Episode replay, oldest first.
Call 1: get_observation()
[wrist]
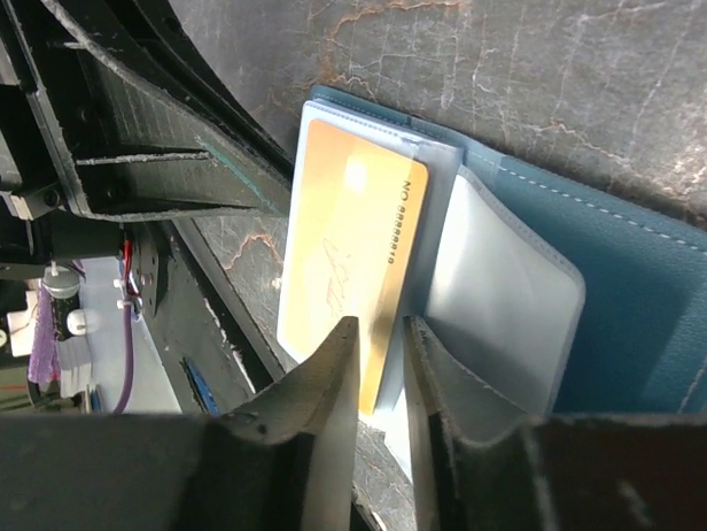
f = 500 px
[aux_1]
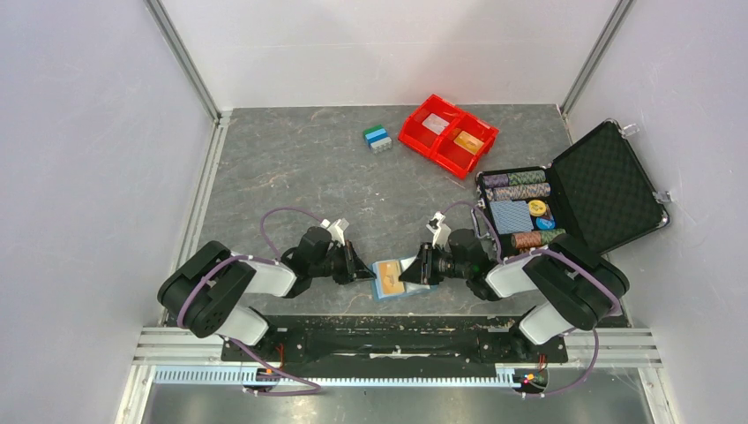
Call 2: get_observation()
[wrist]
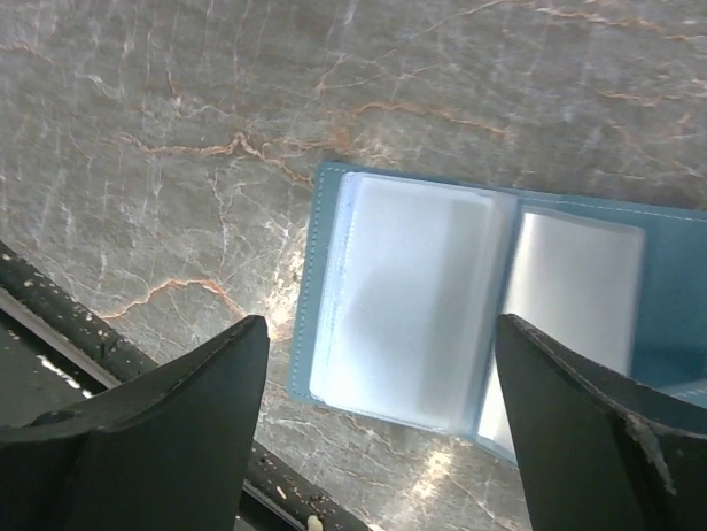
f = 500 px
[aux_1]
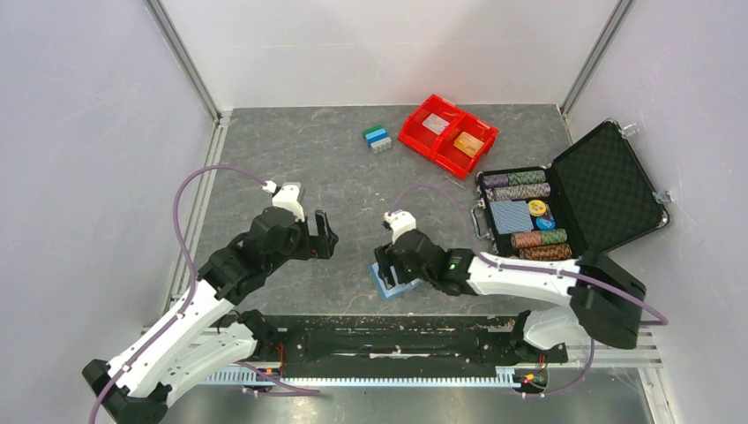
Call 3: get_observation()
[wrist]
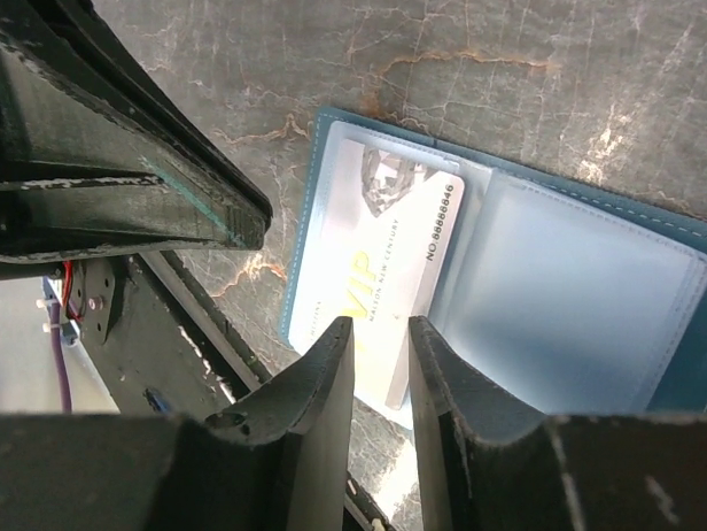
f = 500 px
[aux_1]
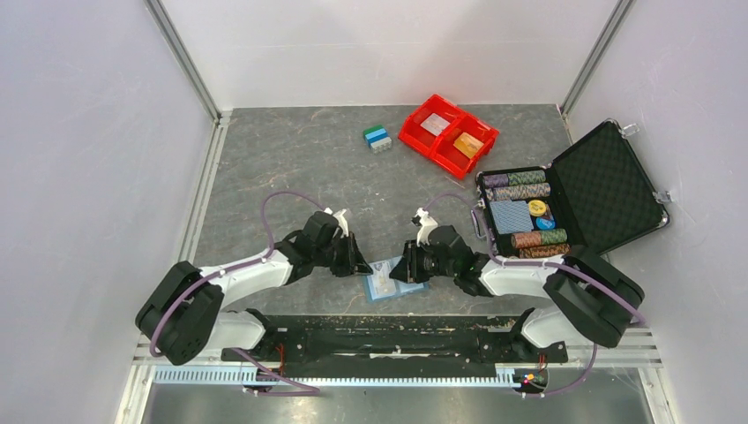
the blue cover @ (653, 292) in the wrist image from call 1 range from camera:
0.094m.
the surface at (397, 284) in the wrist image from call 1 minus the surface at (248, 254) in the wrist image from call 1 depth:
-0.120m.
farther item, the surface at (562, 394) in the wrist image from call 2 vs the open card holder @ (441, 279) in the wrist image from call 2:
The open card holder @ (441, 279) in the wrist image from call 2.
